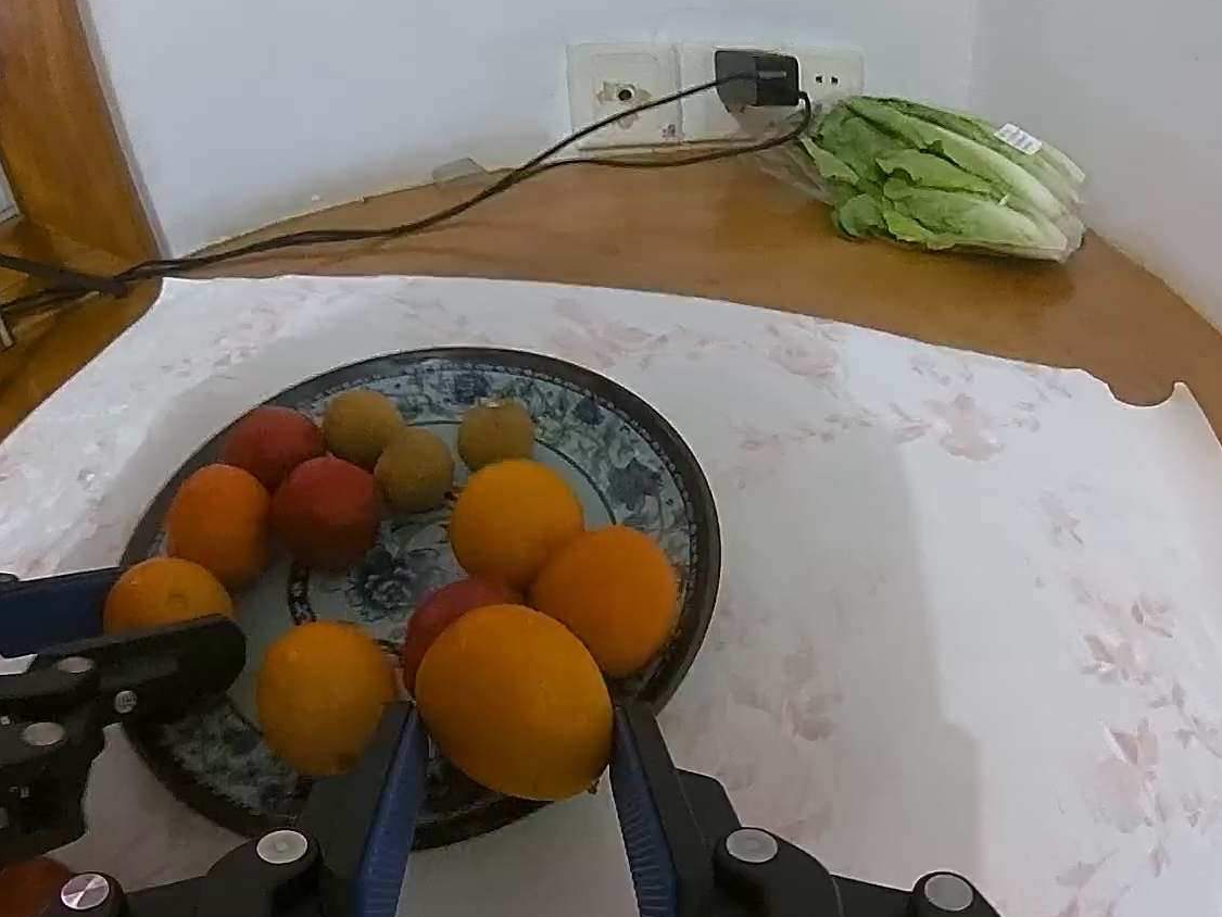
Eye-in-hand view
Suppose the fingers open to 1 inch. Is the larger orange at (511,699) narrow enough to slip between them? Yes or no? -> no
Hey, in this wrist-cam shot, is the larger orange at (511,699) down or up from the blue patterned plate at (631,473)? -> down
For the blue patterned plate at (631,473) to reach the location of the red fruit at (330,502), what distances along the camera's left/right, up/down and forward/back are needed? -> 3.3 inches left, 0.4 inches down and 0.9 inches back
